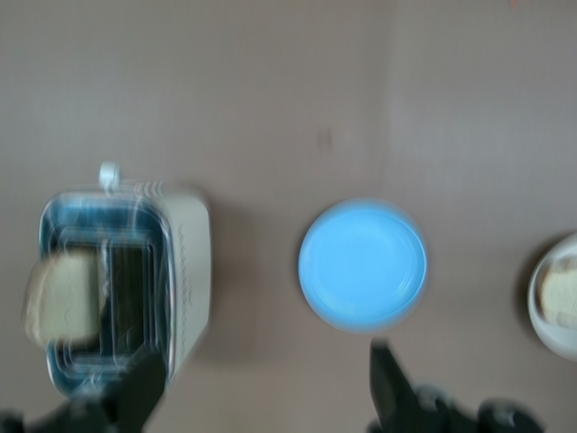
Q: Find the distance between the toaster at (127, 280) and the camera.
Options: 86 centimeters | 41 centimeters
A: 41 centimeters
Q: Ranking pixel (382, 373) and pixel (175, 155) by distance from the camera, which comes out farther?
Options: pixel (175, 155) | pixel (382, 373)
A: pixel (175, 155)
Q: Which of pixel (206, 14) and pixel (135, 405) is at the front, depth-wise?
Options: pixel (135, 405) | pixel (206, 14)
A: pixel (135, 405)
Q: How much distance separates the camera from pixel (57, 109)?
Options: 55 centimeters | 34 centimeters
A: 55 centimeters
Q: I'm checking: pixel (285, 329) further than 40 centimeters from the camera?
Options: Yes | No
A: Yes
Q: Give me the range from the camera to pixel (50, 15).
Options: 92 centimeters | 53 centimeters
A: 53 centimeters
